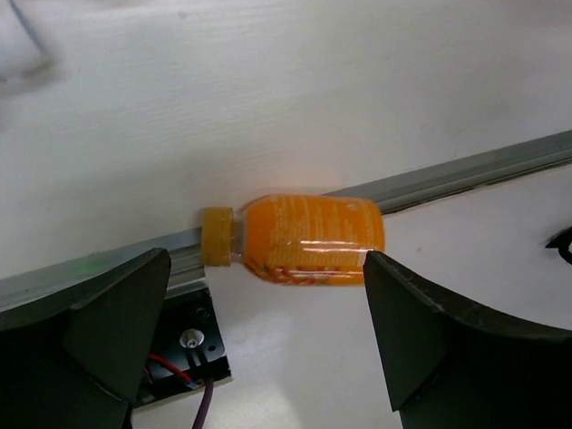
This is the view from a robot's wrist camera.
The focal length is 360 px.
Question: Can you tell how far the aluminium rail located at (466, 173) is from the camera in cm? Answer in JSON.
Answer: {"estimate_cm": 31.9}

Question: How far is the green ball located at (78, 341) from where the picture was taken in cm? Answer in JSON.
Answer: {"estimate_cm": null}

